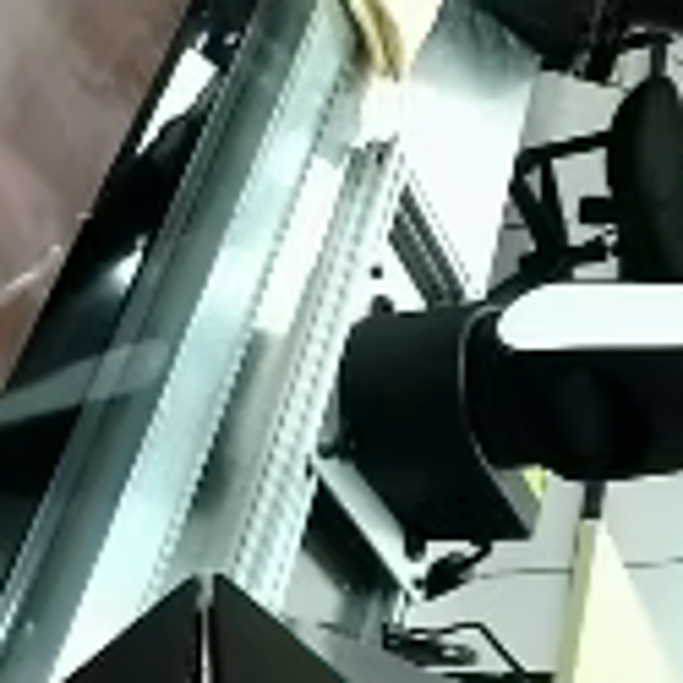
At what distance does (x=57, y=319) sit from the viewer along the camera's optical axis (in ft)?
1.801

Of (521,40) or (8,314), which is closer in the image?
(8,314)

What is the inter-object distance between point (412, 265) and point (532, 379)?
204 millimetres

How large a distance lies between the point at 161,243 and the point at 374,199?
194 millimetres

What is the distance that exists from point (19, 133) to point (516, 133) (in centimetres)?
58.4

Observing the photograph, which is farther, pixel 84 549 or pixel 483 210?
pixel 483 210

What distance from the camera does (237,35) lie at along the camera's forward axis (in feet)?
2.319

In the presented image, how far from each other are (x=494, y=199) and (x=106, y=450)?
503mm

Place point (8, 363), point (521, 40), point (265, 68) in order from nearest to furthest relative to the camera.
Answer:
point (8, 363), point (265, 68), point (521, 40)

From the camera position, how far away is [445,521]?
0.739 m

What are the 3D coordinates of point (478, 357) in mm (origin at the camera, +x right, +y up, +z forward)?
(70, -9, 686)

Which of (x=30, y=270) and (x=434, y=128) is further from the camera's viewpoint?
(x=434, y=128)

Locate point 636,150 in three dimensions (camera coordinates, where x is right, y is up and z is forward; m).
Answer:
(0.566, 0.368, 2.643)

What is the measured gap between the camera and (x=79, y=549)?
539mm

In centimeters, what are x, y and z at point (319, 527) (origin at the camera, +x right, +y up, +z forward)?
(-1.2, -10.0, 70.6)

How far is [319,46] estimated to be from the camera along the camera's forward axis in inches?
30.34

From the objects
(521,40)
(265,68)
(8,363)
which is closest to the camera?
(8,363)

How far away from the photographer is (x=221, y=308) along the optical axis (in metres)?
0.645

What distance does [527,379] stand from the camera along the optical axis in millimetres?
670

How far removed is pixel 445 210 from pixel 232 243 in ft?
0.893

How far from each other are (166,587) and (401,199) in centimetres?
34.0

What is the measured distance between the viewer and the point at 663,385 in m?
0.634

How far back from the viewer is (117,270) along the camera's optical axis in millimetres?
589
